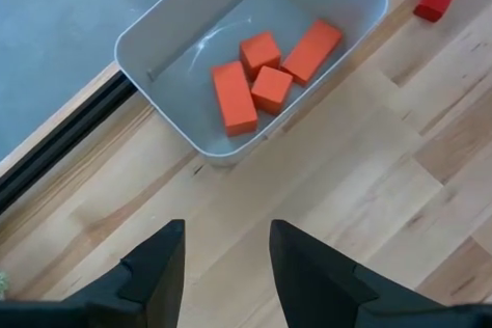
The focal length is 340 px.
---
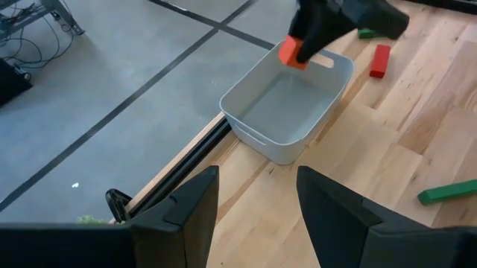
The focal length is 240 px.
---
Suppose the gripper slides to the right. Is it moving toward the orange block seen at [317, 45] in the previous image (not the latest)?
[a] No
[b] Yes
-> [b]
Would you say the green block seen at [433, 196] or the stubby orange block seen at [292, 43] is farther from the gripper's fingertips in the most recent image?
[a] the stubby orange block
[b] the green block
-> [b]
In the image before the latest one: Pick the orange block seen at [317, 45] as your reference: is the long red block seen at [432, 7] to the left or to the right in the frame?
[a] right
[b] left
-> [a]
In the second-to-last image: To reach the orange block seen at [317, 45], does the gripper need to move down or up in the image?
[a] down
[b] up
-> [b]
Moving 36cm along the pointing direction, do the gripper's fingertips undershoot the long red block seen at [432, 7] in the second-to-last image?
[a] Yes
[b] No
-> [b]
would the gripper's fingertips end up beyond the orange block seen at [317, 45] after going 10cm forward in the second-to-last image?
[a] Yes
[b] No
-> [b]
